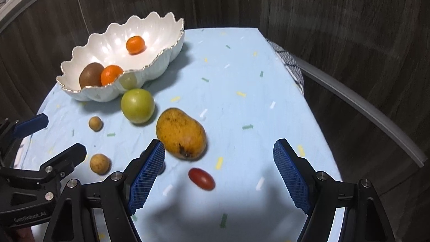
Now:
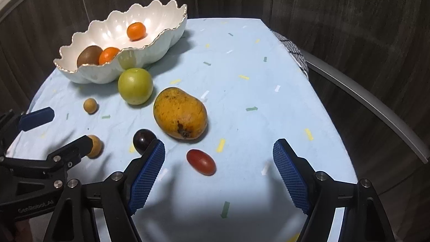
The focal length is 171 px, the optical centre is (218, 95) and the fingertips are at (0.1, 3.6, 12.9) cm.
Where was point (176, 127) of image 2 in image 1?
[178, 149]
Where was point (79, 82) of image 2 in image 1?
[82, 100]
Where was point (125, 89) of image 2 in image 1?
[128, 110]
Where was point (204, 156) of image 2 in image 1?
[204, 174]
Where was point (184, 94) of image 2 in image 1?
[184, 115]
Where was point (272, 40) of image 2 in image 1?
[269, 52]
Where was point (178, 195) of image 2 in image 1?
[182, 208]
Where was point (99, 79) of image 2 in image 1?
[102, 98]
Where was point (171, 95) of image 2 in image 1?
[172, 117]
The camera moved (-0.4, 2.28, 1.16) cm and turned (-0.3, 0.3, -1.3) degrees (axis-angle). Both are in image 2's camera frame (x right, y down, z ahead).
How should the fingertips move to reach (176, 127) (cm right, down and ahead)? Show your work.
Match in image 1: (178, 149)
Lens distortion: too large to triangulate
Depth by eye ≈ 14.8 cm
Right of the camera ≈ -3.8 cm
Down from the camera ≈ 2.9 cm
Offset = (right, down, depth) - fingertips = (-3.8, 2.9, 14.8) - (0.1, 3.6, 12.9) = (-3.9, -0.7, 1.9) cm
Between the fingers? no
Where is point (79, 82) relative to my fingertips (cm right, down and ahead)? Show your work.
Match in image 1: (82, 100)
Lens distortion: too large to triangulate
Depth by eye ≈ 20.7 cm
Right of the camera ≈ -22.3 cm
Down from the camera ≈ -2.0 cm
Offset = (right, down, depth) - fingertips = (-22.3, -2.0, 20.7) - (0.1, 3.6, 12.9) = (-22.4, -5.6, 7.8) cm
Between the fingers? no
